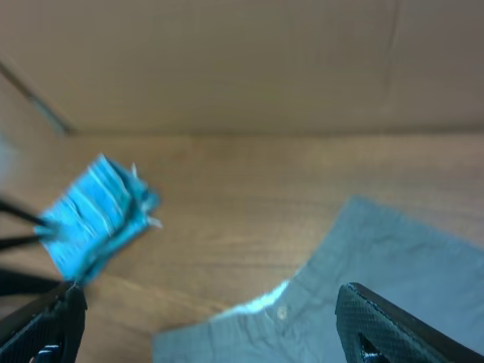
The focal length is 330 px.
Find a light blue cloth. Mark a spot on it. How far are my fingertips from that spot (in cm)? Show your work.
Where the fingertips would meet: pixel (209, 300), depth ≈ 9.5 cm
Light blue cloth: pixel (99, 216), depth ≈ 67.4 cm
Ahead = object depth - fingertip depth = 67.4 - 9.5 = 57.9 cm
Right of the fingertips ≈ -22.8 cm
Down from the fingertips ≈ 4.0 cm
Straight-line distance = √(ahead² + right² + down²) = √(57.9² + (-22.8)² + 4.0²) = 62.4 cm
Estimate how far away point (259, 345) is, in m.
0.469
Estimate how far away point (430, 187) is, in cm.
51.9
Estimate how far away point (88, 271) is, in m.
0.633
